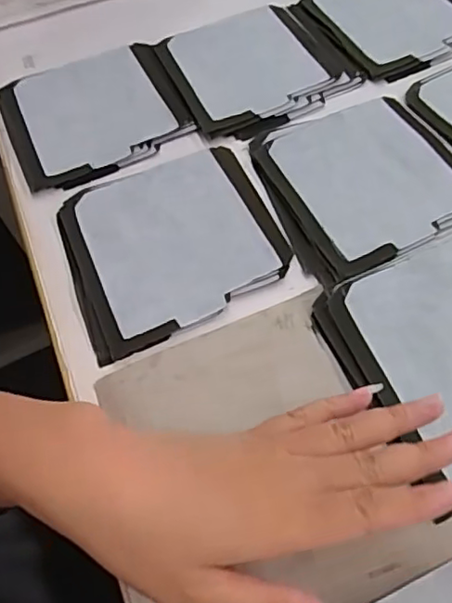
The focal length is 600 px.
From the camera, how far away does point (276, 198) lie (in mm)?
426

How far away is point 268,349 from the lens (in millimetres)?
361

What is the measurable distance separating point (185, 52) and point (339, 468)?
378 millimetres

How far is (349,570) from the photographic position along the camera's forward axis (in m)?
0.298

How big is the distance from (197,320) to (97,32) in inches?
12.74

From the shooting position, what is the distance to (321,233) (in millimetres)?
401

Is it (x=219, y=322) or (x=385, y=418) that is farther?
(x=219, y=322)

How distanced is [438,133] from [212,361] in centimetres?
24.3

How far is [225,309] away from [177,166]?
0.129 m

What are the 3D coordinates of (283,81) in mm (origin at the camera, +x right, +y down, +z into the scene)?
(46, -178, 466)

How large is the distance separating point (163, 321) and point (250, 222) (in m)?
0.090

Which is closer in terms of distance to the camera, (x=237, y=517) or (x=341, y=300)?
(x=237, y=517)

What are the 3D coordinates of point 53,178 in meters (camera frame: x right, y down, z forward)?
(-0.126, -0.091, 0.445)

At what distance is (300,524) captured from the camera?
0.855 ft

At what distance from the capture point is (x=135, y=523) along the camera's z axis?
0.853 feet

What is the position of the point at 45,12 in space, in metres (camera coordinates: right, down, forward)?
(-0.175, -0.279, 0.565)

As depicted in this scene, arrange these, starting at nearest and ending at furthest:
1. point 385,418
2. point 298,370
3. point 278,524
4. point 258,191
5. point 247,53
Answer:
point 278,524, point 385,418, point 298,370, point 258,191, point 247,53

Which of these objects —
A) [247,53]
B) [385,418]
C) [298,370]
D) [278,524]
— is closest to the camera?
[278,524]

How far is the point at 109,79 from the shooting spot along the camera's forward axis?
0.498 meters

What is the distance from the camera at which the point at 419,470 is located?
280mm

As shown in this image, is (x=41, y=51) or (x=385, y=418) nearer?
(x=385, y=418)

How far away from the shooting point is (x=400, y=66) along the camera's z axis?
47.3 centimetres

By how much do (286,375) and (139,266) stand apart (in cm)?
12.0
